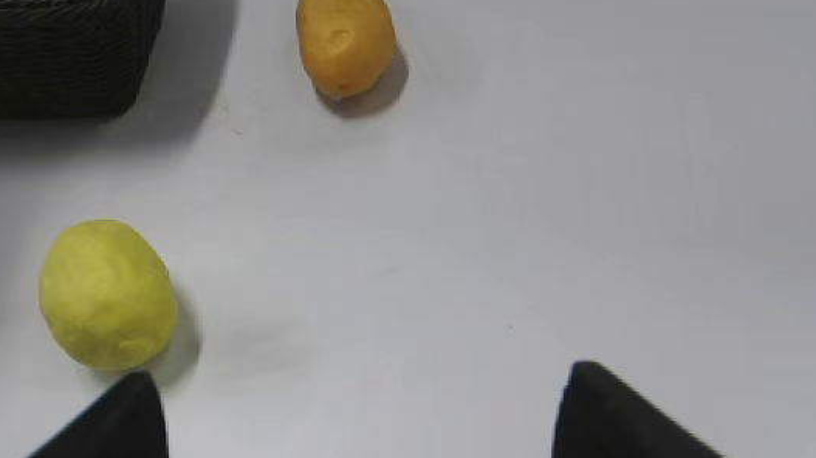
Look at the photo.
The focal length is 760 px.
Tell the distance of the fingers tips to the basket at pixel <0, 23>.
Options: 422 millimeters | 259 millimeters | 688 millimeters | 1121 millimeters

422 millimeters

